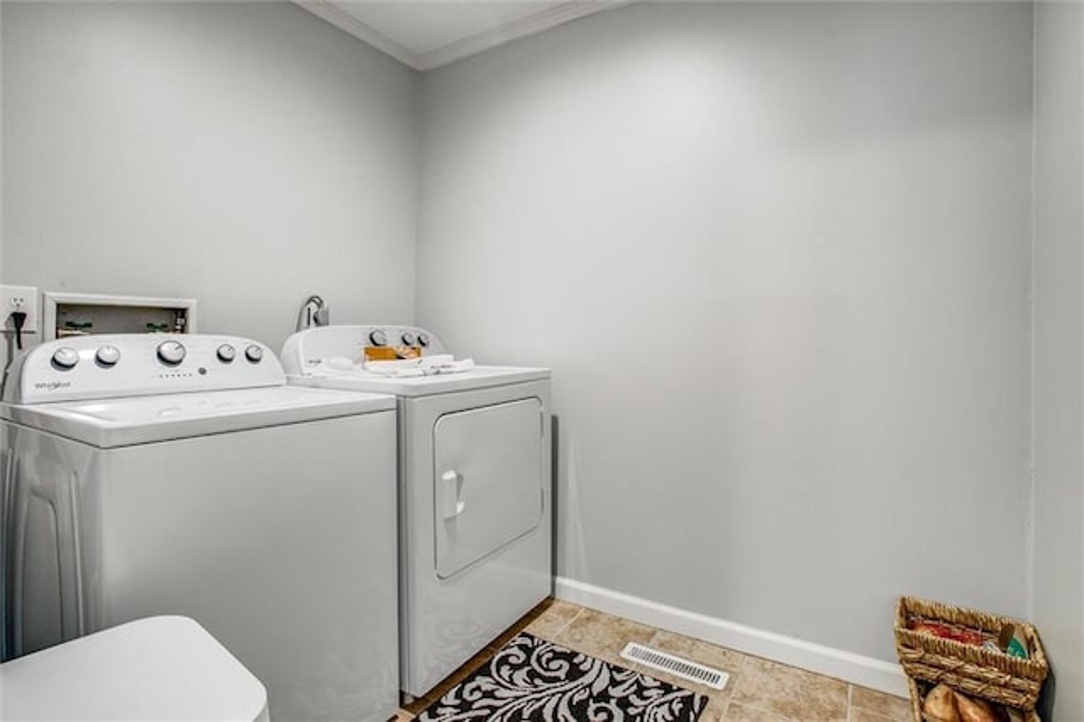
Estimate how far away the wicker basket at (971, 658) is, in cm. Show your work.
Edge pixels: (897, 658), (1047, 658)
True span ≈ 36.8 cm
Span in pixels = 1047 - 897 = 150 px
Focal length ≈ 560 px
Depth = focal length * true span / span in pixels = 560 * 36.8 / 150 = 137.4 cm
